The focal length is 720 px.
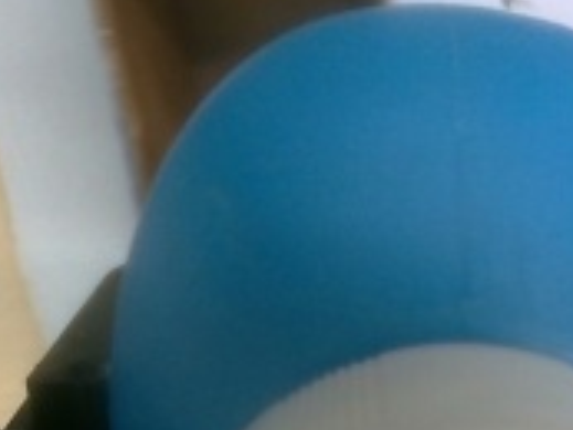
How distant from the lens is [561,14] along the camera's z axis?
1.326 feet

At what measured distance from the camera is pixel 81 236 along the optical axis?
44.6 cm

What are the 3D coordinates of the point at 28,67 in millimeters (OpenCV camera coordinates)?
(-149, -84, 429)

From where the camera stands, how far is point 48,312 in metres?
0.459

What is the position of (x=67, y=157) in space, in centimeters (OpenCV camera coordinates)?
(-13.0, -3.4, 43.8)

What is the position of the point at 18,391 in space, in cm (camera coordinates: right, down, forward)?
(-17.9, 11.9, 47.6)

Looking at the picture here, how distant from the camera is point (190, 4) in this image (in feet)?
1.333

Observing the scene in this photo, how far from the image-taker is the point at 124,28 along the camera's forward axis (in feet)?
0.870

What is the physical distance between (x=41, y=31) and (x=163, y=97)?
14.8 centimetres

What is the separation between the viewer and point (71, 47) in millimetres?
425

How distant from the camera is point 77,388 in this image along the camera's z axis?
8.9 centimetres

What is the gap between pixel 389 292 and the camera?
2.92 inches

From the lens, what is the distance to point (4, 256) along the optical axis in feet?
1.502
